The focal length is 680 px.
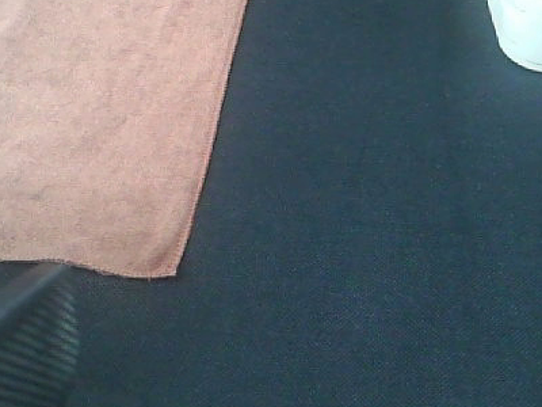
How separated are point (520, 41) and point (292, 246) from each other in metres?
0.17

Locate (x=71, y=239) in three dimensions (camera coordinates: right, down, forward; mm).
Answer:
(-91, 16, 322)

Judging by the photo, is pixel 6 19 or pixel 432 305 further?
pixel 6 19

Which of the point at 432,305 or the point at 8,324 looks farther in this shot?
the point at 432,305

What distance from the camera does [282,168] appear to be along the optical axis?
338 mm

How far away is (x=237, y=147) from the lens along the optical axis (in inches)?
13.65

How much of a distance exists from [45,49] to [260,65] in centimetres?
12.0

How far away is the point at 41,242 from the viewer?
0.32m

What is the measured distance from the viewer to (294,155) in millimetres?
342

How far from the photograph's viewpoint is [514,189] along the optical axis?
32.3cm

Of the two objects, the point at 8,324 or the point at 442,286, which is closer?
the point at 8,324

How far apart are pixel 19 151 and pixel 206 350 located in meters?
0.14

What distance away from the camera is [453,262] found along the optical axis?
0.31 metres

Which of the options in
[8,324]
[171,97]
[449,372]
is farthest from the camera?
[171,97]

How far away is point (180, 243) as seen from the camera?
32.1 centimetres

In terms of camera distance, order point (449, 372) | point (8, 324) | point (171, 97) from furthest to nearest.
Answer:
point (171, 97) → point (449, 372) → point (8, 324)

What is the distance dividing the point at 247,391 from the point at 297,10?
0.22m

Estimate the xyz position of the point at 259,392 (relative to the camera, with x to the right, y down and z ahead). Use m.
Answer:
(-0.004, 0.075, 0.284)

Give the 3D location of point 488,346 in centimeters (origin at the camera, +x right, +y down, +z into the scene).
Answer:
(9.1, 5.9, 28.6)

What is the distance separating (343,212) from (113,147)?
0.396 ft

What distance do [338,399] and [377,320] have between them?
37mm

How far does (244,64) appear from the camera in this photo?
37.5cm

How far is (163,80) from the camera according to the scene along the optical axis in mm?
367
